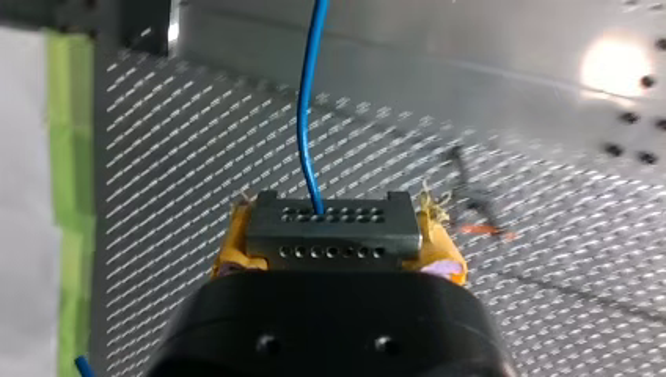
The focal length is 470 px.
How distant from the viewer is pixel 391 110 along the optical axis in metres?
0.462

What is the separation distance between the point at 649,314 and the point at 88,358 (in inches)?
27.40

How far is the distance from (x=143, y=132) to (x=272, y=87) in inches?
6.19

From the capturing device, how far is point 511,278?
0.505 metres

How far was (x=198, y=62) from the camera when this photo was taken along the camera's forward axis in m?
0.478

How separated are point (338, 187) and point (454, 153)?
0.124 meters

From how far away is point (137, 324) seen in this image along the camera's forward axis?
2.034 ft

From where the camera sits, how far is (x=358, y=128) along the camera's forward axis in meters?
0.474

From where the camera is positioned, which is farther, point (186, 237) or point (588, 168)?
point (186, 237)

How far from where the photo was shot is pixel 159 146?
0.520 metres

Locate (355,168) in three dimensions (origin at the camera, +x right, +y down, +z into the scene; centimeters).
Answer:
(2.2, -3.4, 49.0)

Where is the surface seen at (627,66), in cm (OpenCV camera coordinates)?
(25.3, -11.7, 41.1)

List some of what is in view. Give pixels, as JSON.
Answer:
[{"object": "dark grey connector", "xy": [330, 234]}, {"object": "blue cable", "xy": [303, 118]}]

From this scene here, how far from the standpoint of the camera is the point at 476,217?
1.593 feet

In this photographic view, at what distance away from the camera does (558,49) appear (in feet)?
1.363

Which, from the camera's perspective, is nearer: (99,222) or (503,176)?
(503,176)

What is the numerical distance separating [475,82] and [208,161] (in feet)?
0.942
